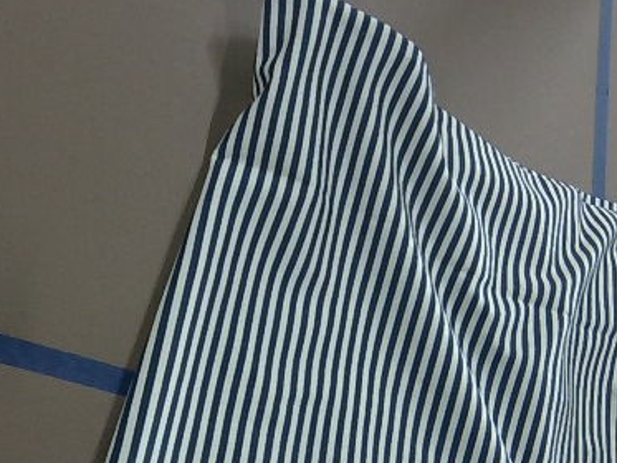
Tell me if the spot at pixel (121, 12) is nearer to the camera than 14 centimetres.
nope
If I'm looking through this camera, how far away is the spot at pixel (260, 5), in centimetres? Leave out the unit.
36.1
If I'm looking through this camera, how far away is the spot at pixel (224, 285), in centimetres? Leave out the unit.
30.4
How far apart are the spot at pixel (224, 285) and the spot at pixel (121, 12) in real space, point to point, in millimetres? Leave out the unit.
123
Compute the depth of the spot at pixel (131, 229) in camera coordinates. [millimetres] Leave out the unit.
298
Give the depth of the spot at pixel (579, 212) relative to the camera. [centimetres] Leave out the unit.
41.4
